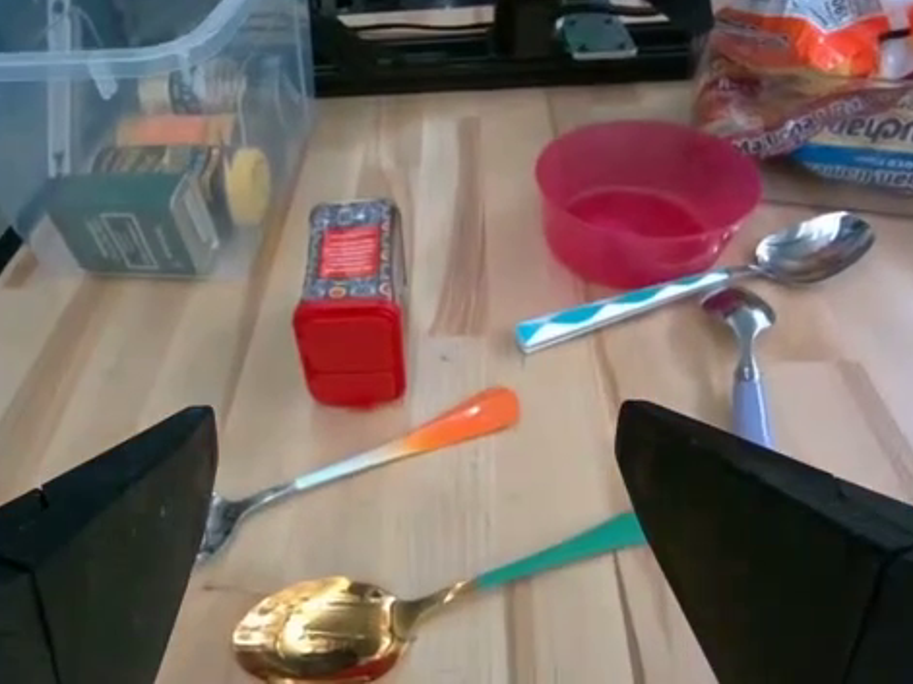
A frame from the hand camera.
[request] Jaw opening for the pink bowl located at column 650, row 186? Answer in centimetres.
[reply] 11.6 cm
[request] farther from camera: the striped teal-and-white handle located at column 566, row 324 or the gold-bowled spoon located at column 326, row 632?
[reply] the striped teal-and-white handle
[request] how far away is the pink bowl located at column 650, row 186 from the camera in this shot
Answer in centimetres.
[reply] 40.2 cm
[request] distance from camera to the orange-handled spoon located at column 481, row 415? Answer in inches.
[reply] 11.8 in
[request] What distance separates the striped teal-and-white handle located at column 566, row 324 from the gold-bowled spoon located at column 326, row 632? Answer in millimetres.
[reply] 188 mm
